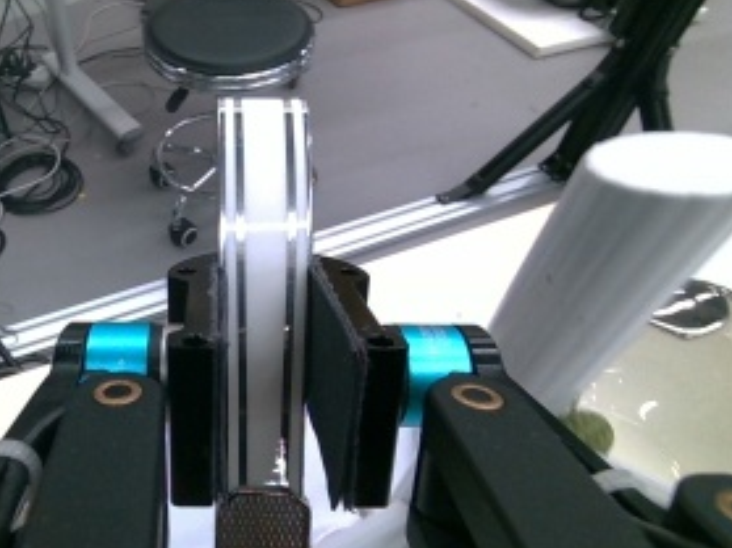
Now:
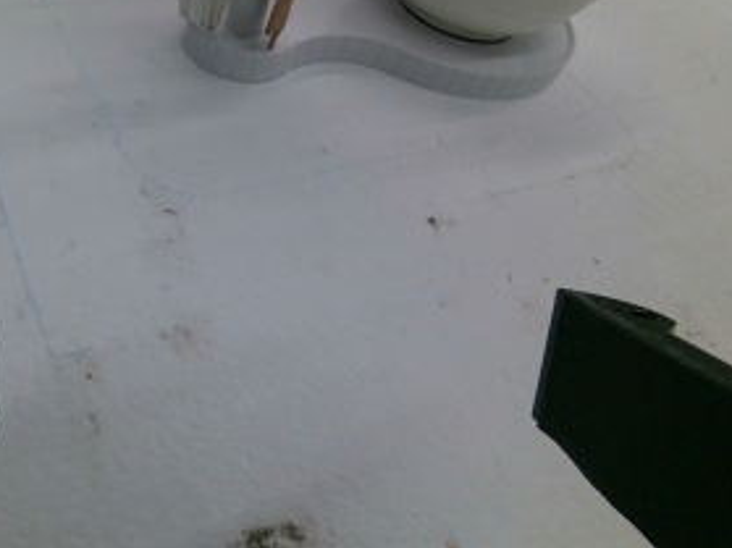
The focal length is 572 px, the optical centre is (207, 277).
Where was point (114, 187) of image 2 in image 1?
out of view
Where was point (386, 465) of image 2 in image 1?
out of view
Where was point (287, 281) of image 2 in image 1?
out of view
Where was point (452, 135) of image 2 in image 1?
out of view
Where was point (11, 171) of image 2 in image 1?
out of view
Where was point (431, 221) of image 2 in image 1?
out of view
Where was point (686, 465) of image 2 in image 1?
on the gripper
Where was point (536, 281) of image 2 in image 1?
out of view
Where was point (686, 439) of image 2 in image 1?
on the gripper
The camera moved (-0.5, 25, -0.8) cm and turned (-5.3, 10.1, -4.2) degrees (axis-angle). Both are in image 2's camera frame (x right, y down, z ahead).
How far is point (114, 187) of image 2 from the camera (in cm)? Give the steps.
Same point in image 1: out of view, so can't triangulate
Estimated depth ≈ 23.0 cm
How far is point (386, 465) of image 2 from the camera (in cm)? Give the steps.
Same point in image 1: out of view, so can't triangulate
Estimated depth ≈ 18.1 cm
